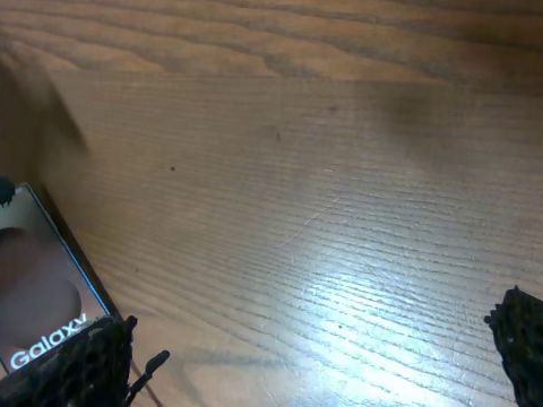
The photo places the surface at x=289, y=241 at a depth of 9 inches.
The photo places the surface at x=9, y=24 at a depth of 13 inches.
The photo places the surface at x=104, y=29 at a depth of 11 inches.
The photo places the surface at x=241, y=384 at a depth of 10 inches.
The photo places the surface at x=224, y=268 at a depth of 10 inches.
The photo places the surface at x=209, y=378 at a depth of 11 inches.
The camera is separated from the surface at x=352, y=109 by 8 inches.
